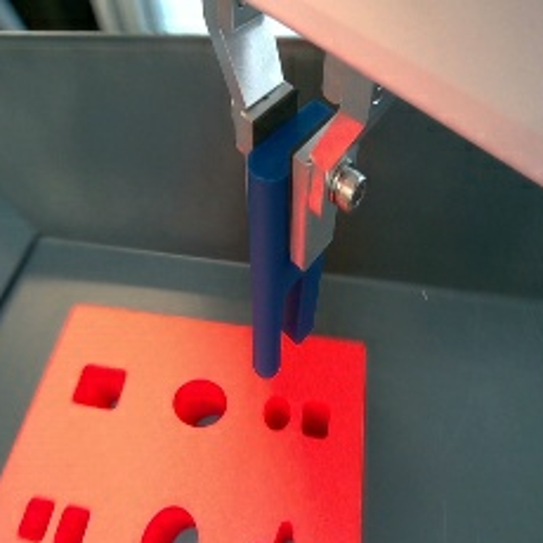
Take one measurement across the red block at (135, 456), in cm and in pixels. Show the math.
Physical span: about 22.8 cm
Opposite edges: (12, 454), (361, 462)
Span in pixels = sqrt((361 - 12)^2 + (462 - 454)^2) = 349 px
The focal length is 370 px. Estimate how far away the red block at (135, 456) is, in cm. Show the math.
Distance from the camera = focal length * physical span / span in pixels = 370 * 22.8 / 349 = 24.2 cm
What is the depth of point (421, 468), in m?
0.267
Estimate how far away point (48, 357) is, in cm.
33.2
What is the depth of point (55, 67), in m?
0.297
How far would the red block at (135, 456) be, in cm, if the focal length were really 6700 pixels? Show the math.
Distance from the camera = focal length * physical span / span in pixels = 6700 * 22.8 / 349 = 437.7 cm
